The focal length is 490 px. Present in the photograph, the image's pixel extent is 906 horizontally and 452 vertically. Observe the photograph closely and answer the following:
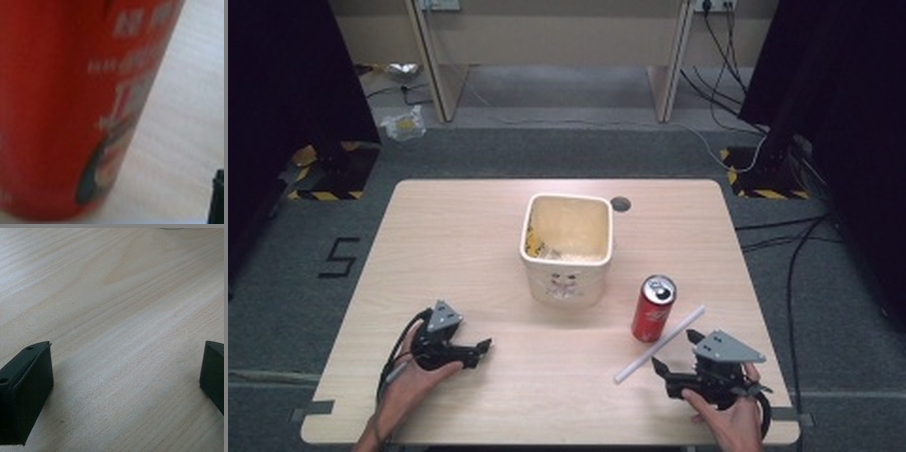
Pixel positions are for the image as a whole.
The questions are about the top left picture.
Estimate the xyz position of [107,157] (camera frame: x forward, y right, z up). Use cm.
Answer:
(15.9, -0.2, -1.4)

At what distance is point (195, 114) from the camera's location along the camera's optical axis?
230 mm

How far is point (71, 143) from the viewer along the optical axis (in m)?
0.15

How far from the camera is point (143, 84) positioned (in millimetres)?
148

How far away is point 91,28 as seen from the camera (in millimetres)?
122

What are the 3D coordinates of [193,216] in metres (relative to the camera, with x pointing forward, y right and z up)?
(0.190, 0.028, -0.038)

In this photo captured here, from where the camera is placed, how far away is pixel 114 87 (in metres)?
0.14

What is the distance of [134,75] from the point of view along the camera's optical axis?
139 millimetres

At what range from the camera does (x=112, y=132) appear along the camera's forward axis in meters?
0.15

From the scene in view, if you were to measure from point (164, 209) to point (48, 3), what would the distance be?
0.10 m

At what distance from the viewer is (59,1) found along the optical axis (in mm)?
116

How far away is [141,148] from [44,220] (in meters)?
0.06

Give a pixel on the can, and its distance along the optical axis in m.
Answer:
(73, 48), 0.125 m

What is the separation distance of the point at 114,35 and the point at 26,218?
0.08 metres
